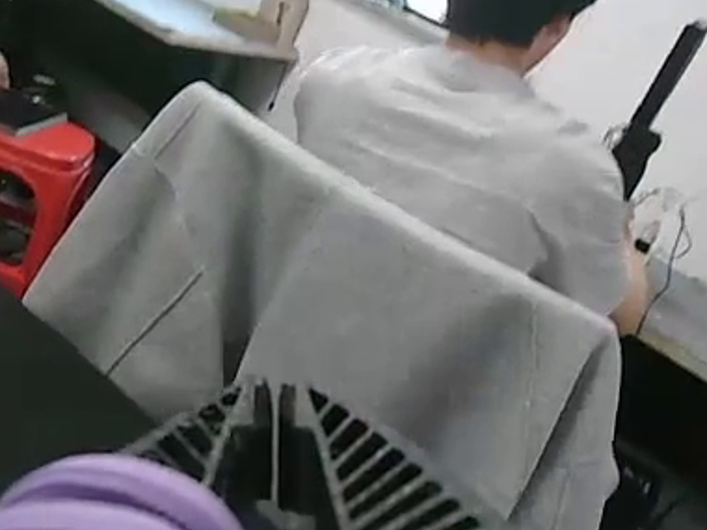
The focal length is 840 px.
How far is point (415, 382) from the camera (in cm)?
71.6
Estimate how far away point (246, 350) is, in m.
0.763
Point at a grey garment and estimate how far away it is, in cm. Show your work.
Pixel: (224, 257)
Edge pixels: (92, 199), (603, 500)
Size in pixels = √((603 − 92)² + (500 − 199)²) = 593 px
Physical size ≈ 54.4 cm
Distance = focal length × physical size / size in pixels = 840 × 54.4 / 593 = 77.1 cm
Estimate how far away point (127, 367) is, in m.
0.805
